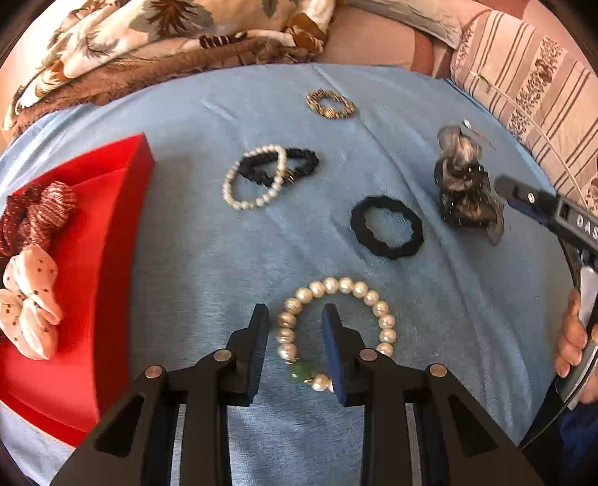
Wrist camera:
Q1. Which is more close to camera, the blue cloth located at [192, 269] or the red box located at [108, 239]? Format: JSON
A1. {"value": "red box"}

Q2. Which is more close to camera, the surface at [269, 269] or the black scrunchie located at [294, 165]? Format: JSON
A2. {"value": "surface at [269, 269]"}

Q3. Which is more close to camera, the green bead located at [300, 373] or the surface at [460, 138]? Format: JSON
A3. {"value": "green bead located at [300, 373]"}

